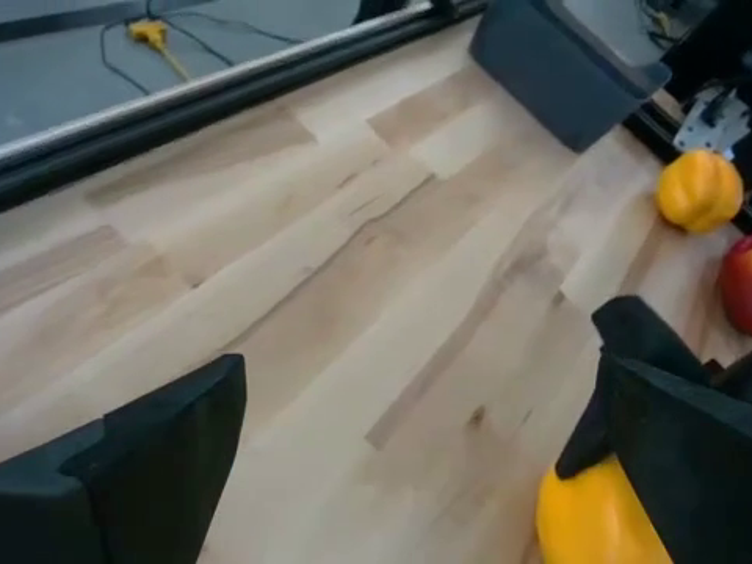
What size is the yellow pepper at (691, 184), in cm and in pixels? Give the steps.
True size ≈ 8.2 cm
Edges: (671, 163), (727, 220)
Size in pixels = √((727 − 671)² + (220 − 163)²) = 80 px
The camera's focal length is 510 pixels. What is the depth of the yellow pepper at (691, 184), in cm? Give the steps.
Depth = focal length × true size ÷ size in pixels = 510 × 8.2 ÷ 80 = 52.3 cm
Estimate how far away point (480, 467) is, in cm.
31.6
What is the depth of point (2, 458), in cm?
22.4
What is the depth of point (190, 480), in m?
0.081
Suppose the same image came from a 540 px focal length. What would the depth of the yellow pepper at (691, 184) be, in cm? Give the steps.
Depth = focal length × true size ÷ size in pixels = 540 × 8.2 ÷ 80 = 55.4 cm
